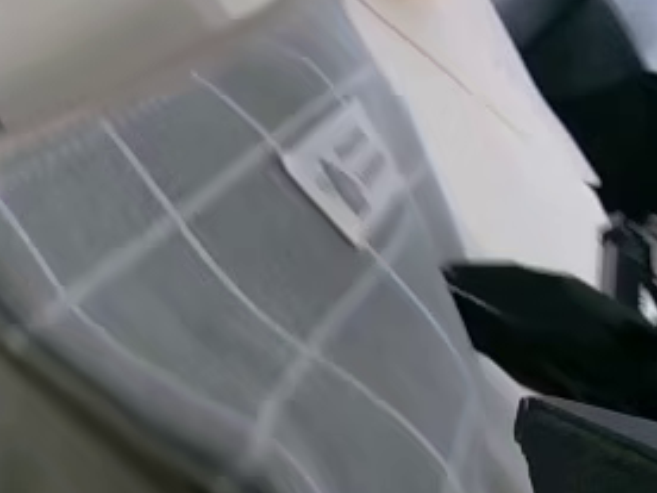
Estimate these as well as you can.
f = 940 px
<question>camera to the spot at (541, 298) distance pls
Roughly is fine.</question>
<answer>26 centimetres.</answer>
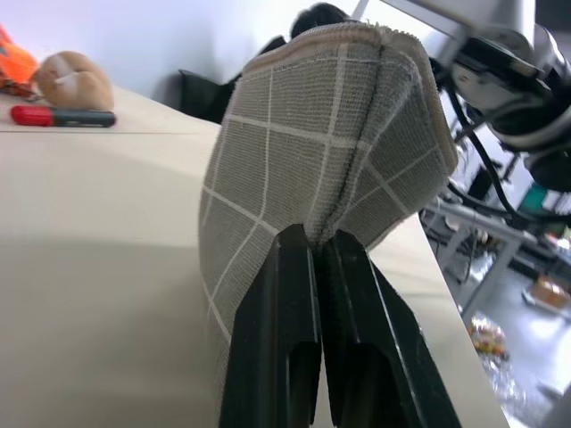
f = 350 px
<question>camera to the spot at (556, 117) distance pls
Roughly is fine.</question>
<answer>26 centimetres.</answer>
